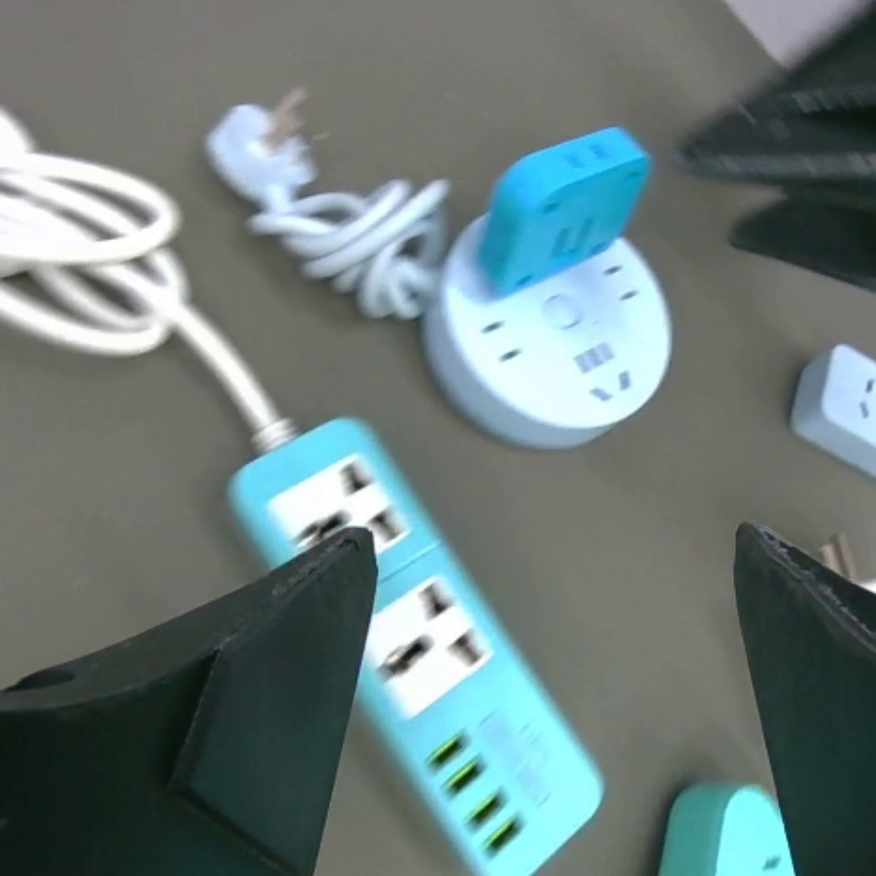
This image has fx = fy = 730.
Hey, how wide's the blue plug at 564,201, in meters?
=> about 0.067 m
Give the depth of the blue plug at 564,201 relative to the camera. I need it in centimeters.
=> about 24.8 cm
